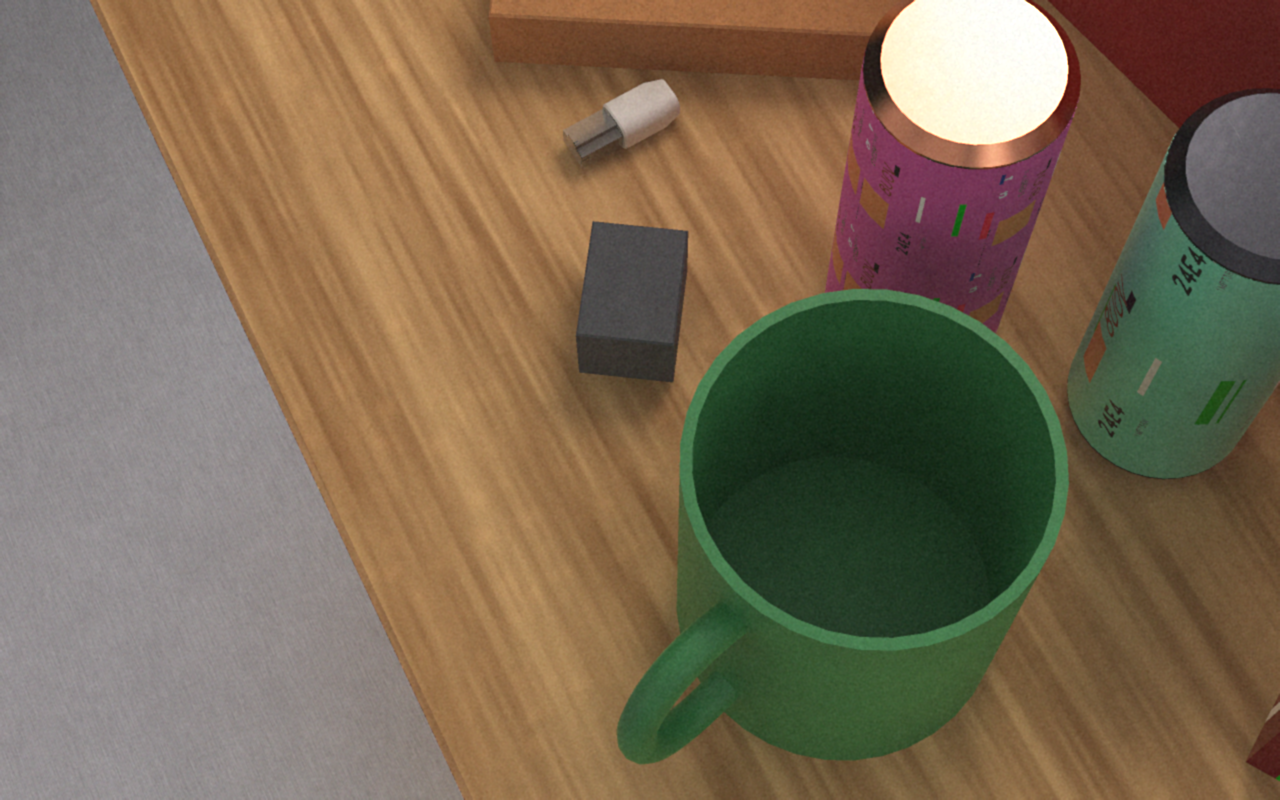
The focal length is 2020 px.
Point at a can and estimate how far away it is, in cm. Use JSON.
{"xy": [953, 150], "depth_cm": 47.9}
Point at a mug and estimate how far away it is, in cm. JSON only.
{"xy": [851, 528], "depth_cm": 57.8}
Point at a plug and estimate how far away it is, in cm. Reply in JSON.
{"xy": [622, 122], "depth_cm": 62.2}
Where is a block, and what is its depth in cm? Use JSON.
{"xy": [632, 301], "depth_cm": 58.2}
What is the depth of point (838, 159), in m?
0.631
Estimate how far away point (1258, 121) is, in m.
0.480
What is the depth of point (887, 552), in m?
0.575
